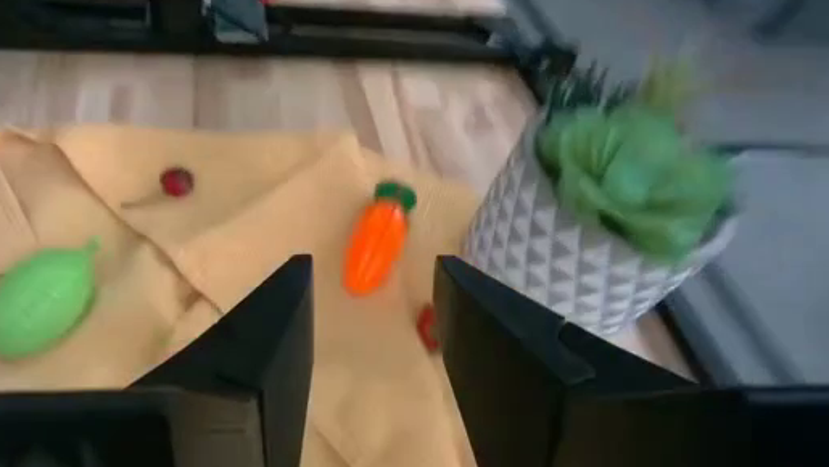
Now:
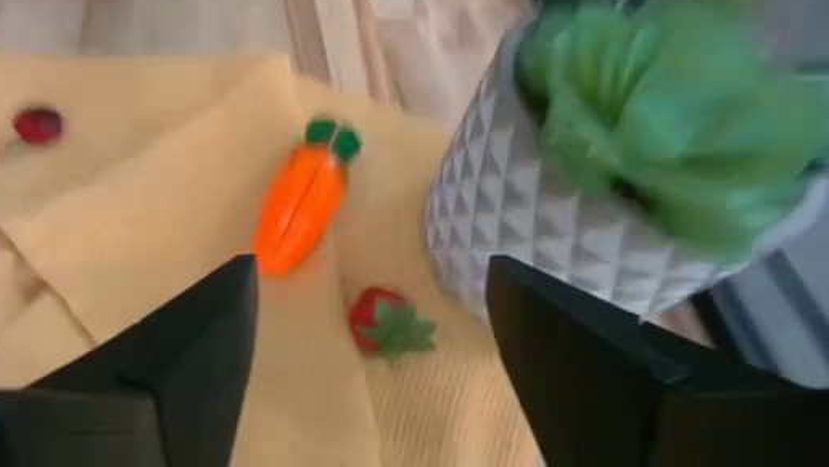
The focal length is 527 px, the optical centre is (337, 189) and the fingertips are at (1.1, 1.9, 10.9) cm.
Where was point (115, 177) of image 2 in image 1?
[239, 220]
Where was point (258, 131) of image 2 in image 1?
[339, 188]
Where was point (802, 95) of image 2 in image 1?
[710, 166]
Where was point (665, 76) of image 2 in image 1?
[629, 155]
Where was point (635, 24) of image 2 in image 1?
[609, 124]
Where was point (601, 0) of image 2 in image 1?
[588, 109]
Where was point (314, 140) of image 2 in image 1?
[383, 196]
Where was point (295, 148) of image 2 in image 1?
[368, 202]
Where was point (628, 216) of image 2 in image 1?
[612, 239]
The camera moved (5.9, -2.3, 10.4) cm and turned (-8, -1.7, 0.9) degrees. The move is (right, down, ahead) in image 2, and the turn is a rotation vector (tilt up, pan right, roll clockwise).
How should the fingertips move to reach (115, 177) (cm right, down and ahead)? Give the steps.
Same point in image 1: (239, 220)
Lens distortion: small
Corrected for the turn = (239, 220) rotated by (8, 1.7, -0.9) degrees = (255, 148)
Shift in x = 255 - 115 = 140 px
Pixels from centre = 255 - 337 = -82 px
Depth = (focal length * move right - pixels from centre * move ahead) / shift = (527 * 5.9 - (-82) * 10.4) / 140 = (3109.3 - (-852.8)) / 140 = 3962.1 / 140 = 28.3 cm
Right of the camera = (x - centre x) * depth / focal length = (115 - 337) * 28.3 / 527 = -11.9 cm
Down from the camera = (y - centre y) * depth / focal length = (177 - 189) * 28.3 / 527 = -0.6 cm
Offset = (right, down, depth) - fingertips = (-11.9, -0.6, 28.3) - (1.1, 1.9, 10.9) = (-13.0, -2.5, 17.4) cm
Is that point where the fingertips would close? no
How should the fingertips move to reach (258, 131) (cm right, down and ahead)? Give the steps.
Same point in image 1: (339, 188)
Lens distortion: small
Corrected for the turn = (339, 188) rotated by (8, 1.7, -0.9) degrees = (354, 114)
Shift in x = 354 - 258 = 96 px
Pixels from centre = 354 - 337 = 17 px
Depth = (focal length * move right - pixels from centre * move ahead) / shift = (527 * 5.9 - 17 * 10.4) / 96 = (3109.3 - 176.8) / 96 = 2932.5 / 96 = 30.5 cm
Right of the camera = (x - centre x) * depth / focal length = (258 - 337) * 30.5 / 527 = -4.6 cm
Down from the camera = (y - centre y) * depth / focal length = (131 - 189) * 30.5 / 527 = -3.4 cm
Offset = (right, down, depth) - fingertips = (-4.6, -3.4, 30.5) - (1.1, 1.9, 10.9) = (-5.7, -5.3, 19.6) cm
Is that point where the fingertips would close? no
